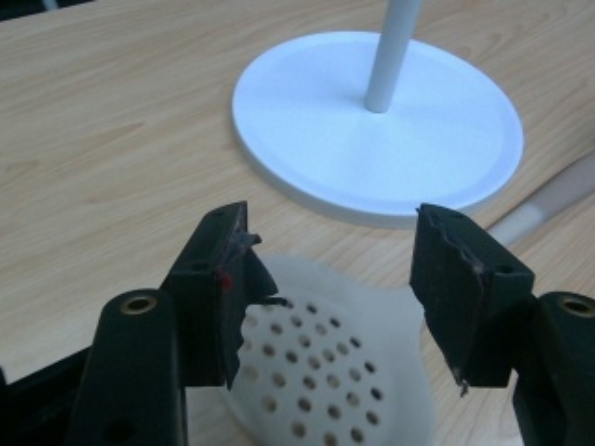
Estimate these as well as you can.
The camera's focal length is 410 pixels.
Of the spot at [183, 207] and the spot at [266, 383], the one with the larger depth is the spot at [183, 207].
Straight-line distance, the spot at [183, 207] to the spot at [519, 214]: 20.7cm.
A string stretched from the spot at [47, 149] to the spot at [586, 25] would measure 51.9cm.
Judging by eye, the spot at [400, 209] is 23.9cm from the camera.
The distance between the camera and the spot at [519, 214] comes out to 24.9cm.
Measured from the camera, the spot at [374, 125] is 28.6cm away.
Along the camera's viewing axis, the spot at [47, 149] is 26.8cm out.
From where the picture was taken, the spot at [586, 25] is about 42.1cm away.
